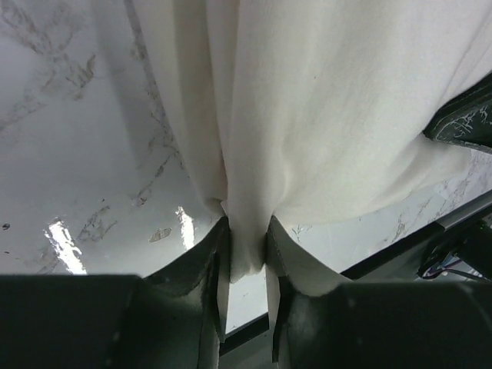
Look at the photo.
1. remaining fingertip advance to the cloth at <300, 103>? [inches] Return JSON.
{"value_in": 1}
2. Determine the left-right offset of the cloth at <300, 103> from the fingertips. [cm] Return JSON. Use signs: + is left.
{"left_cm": -2}
